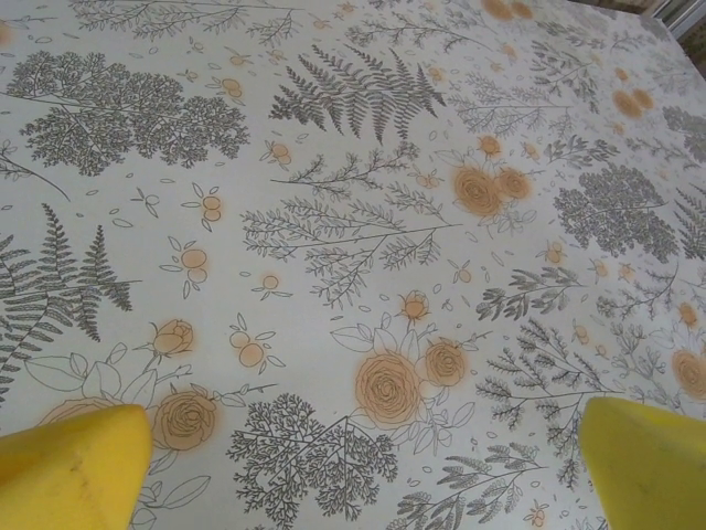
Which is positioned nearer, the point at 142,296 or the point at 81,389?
the point at 81,389

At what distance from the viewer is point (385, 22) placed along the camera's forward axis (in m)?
0.385

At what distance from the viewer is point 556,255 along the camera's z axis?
33.4cm

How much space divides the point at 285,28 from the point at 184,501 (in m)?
0.326

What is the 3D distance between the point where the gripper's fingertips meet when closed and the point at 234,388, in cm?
13.7

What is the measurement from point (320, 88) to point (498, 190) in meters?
0.159

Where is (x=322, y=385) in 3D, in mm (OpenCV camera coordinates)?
(-18, 64, 228)

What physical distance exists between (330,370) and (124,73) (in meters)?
0.223

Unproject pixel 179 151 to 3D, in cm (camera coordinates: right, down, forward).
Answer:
(-10.7, -6.8, 25.7)

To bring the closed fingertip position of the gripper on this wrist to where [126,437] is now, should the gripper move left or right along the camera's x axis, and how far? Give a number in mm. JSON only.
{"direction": "left", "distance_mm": 49}

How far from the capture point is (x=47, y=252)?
209 millimetres

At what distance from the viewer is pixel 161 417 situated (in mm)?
196

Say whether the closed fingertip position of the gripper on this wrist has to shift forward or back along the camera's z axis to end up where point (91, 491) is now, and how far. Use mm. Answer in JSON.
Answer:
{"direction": "back", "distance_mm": 18}

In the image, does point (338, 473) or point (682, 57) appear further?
point (682, 57)

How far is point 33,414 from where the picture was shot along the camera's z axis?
18.1 cm

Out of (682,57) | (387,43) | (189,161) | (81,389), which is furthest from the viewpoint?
(682,57)

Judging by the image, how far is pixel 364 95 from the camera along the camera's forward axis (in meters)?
0.335

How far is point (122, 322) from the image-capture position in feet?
0.681

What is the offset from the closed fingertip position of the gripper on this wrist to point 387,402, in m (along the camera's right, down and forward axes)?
(0.015, 0.041, 0.143)

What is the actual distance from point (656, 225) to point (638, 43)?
315 mm

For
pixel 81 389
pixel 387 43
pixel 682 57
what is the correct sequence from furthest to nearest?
1. pixel 682 57
2. pixel 387 43
3. pixel 81 389

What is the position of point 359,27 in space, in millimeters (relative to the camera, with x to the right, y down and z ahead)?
(2, -206, 368)

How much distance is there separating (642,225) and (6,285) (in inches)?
18.52

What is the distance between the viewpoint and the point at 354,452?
0.220 m

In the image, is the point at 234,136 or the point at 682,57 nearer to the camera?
the point at 234,136

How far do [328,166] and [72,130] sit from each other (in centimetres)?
15.0

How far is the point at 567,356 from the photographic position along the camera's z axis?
296 mm
